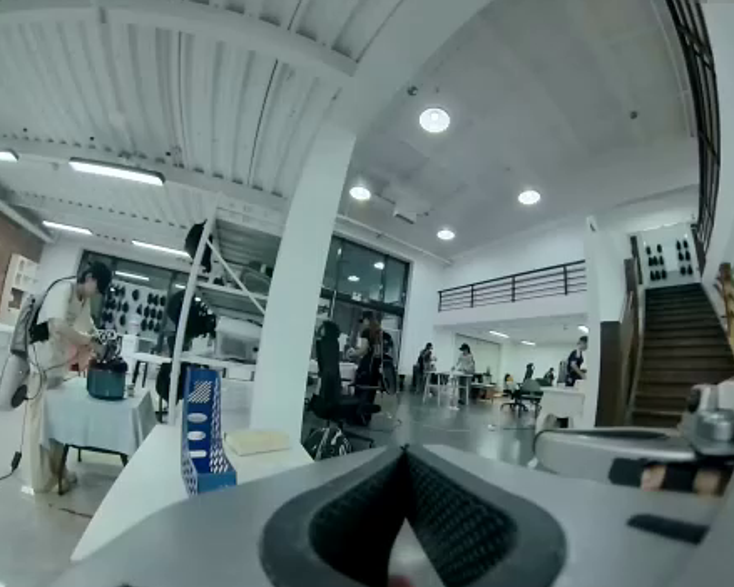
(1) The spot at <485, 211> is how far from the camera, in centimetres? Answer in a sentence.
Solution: The estimated depth of the spot at <485, 211> from the camera is 672.8 cm.
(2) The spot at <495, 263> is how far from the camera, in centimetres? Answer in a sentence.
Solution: From where the picture was taken, the spot at <495, 263> is about 689.5 cm away.
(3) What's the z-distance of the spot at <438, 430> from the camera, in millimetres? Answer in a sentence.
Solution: The spot at <438, 430> lies at roughly 3026 mm from the camera.
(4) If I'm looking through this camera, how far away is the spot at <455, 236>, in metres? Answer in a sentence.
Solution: The spot at <455, 236> sits 8.033 m from the camera.
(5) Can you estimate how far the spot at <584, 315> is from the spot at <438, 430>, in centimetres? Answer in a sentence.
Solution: The actual distance between the spot at <438, 430> and the spot at <584, 315> is close to 446.5 cm.
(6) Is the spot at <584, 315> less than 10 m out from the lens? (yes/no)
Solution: yes
